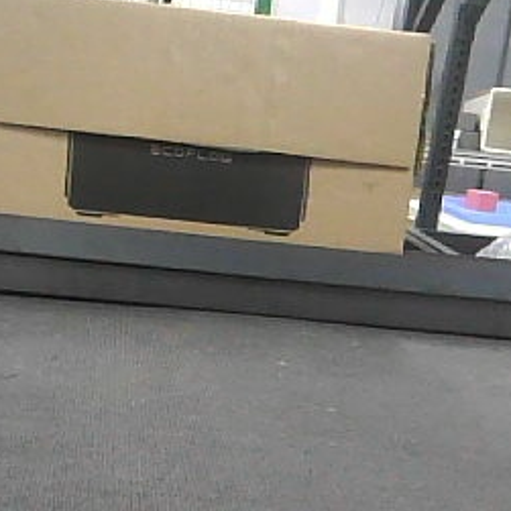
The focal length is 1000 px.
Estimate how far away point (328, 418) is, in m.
0.716
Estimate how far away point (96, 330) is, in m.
0.884
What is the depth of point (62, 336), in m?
0.851
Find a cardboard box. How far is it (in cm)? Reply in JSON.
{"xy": [108, 110], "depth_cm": 94.7}
